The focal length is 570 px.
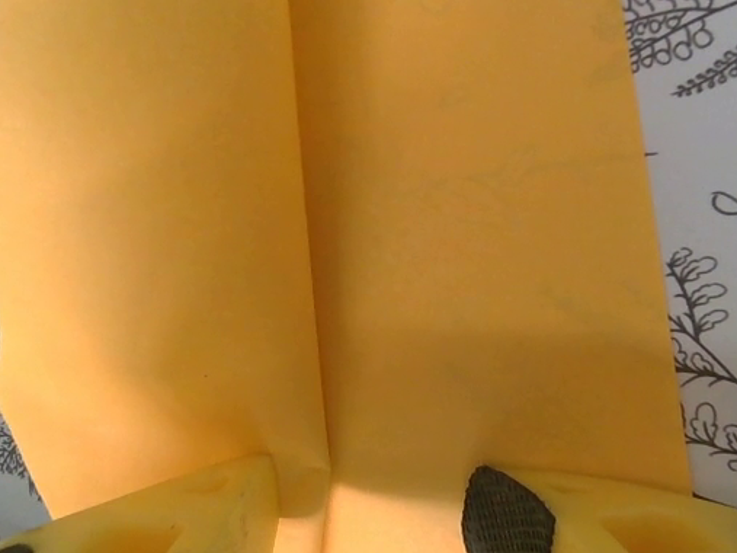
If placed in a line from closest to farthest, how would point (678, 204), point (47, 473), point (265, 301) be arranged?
1. point (678, 204)
2. point (265, 301)
3. point (47, 473)

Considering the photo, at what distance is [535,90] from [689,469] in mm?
55

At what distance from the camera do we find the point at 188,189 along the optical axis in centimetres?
8.5

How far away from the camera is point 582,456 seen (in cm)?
8.1

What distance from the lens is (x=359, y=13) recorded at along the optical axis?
7.5 cm

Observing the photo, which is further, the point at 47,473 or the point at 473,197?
the point at 47,473

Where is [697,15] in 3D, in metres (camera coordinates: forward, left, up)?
(0.061, -0.037, 0.029)

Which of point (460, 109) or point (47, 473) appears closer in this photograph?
point (460, 109)

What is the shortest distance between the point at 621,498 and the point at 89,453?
89 mm

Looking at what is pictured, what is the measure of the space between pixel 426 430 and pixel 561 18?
61 millimetres

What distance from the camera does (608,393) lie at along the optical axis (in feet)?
0.253

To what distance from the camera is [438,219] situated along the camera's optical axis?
79mm

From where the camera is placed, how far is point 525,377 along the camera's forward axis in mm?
81

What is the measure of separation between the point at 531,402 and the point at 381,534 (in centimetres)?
3.7

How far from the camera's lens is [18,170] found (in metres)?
0.096

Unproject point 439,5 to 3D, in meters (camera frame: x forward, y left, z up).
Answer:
(0.071, -0.009, 0.035)

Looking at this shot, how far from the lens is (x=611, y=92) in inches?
2.63

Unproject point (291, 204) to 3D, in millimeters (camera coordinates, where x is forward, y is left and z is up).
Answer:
(84, 11, 11)

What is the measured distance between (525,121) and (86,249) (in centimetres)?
7.2

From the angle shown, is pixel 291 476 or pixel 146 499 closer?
pixel 146 499

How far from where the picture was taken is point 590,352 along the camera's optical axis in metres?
0.076

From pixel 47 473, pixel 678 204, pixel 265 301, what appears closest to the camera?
pixel 678 204
